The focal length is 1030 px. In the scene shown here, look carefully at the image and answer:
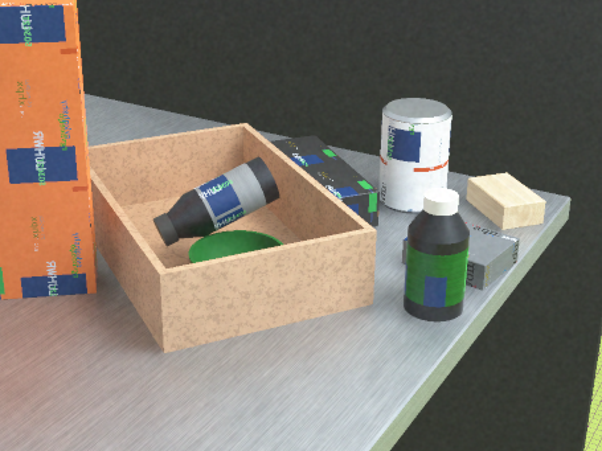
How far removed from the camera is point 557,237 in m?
1.45

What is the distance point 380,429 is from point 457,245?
191 mm

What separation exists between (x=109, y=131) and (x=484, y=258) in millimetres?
580

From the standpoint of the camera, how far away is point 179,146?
1.13 metres

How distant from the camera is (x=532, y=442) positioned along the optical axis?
63.30 inches

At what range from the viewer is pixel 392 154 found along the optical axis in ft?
3.62

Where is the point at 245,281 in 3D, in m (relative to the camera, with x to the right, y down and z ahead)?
(-0.047, 0.047, 0.877)

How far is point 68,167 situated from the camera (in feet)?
2.96

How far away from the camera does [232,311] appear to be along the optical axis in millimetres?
884

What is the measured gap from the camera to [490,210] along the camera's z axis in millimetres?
1107

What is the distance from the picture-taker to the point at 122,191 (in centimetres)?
111.9

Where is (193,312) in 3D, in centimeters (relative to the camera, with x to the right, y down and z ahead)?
(-9.0, 7.3, 86.7)

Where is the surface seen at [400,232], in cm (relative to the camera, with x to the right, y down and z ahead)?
(10.4, 0.7, 108.3)

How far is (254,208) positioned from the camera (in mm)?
991

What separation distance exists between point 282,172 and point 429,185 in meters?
0.16
